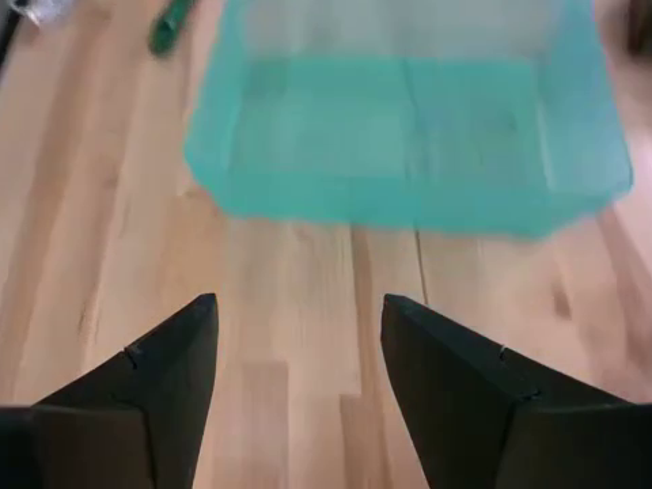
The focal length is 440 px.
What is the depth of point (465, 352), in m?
0.075
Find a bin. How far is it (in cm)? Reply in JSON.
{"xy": [412, 129], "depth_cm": 34.6}
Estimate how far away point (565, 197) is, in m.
0.250
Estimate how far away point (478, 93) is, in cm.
35.4
